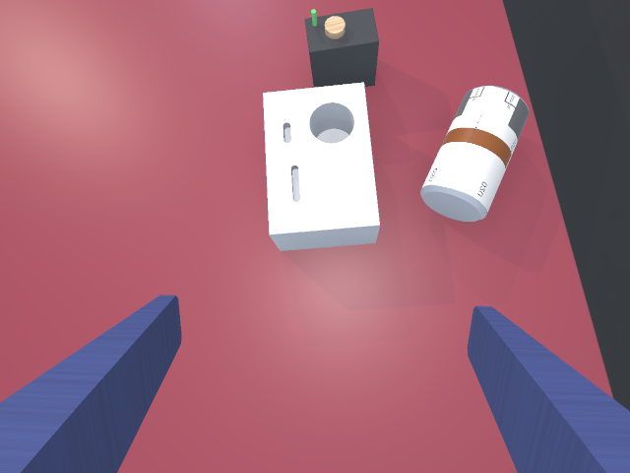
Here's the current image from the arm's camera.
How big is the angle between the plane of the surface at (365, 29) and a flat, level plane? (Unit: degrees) 0
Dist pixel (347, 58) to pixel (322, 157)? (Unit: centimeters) 12
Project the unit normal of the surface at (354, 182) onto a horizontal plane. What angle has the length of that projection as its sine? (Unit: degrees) 0
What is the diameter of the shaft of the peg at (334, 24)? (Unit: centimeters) 2
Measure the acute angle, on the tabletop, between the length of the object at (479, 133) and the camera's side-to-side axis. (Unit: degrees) 64
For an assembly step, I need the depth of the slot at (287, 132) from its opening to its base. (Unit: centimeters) 1
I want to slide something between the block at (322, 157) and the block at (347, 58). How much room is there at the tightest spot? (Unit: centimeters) 4
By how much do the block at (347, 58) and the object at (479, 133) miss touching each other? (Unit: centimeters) 10
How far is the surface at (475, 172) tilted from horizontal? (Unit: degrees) 10
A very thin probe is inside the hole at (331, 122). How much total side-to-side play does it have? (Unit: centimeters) 4
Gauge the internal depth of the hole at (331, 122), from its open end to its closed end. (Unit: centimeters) 5
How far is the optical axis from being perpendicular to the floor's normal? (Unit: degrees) 75
